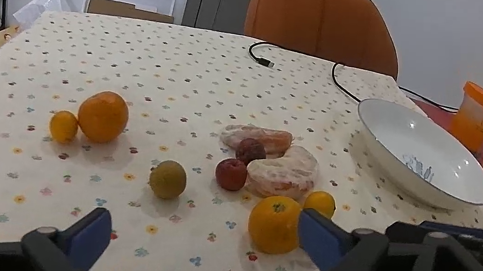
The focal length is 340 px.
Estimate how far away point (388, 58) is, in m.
0.791
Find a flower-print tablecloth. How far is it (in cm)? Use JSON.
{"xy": [127, 64], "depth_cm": 40.1}
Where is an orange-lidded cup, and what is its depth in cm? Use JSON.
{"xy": [479, 114], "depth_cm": 47.0}
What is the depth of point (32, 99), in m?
0.291
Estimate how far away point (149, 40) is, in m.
0.486
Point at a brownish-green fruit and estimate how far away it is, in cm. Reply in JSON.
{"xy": [168, 179], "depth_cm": 22.8}
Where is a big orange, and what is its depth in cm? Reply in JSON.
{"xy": [104, 116], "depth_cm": 25.2}
